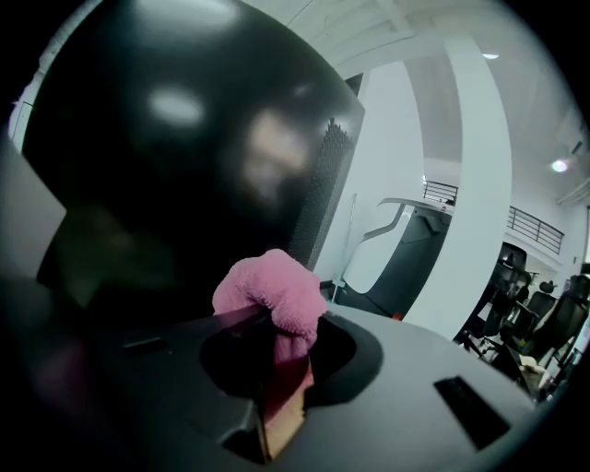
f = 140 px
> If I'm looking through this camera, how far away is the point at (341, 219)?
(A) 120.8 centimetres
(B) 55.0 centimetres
(A)
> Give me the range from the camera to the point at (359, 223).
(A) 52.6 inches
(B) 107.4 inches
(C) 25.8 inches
(A)
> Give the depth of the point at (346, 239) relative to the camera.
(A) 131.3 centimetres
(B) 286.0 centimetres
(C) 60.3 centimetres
(A)
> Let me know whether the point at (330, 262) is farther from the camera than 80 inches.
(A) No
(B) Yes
(A)
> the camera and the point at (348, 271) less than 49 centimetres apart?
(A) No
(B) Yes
(A)
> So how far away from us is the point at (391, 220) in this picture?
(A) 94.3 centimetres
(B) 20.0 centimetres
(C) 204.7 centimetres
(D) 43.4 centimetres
(A)
